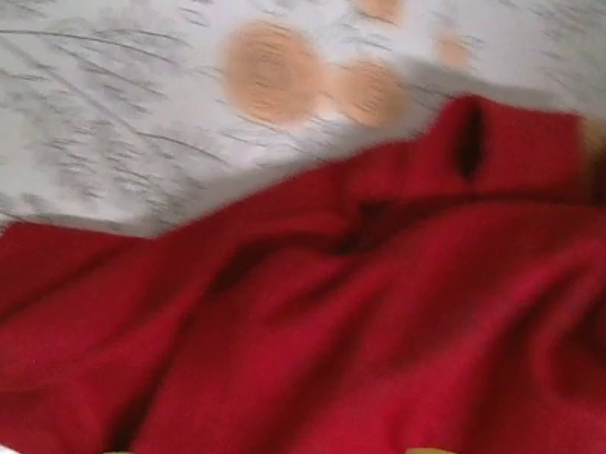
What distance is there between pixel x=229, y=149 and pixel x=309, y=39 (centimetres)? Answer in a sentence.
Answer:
The distance separating pixel x=229, y=149 and pixel x=309, y=39 is roughly 5.6 centimeters.
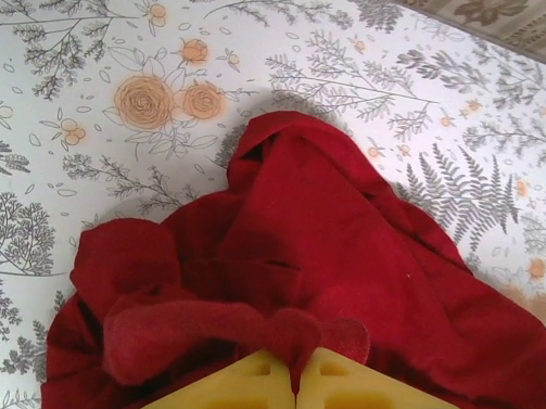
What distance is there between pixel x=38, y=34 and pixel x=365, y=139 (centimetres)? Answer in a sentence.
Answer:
The distance separating pixel x=38, y=34 and pixel x=365, y=139 is roughly 25.2 centimeters.
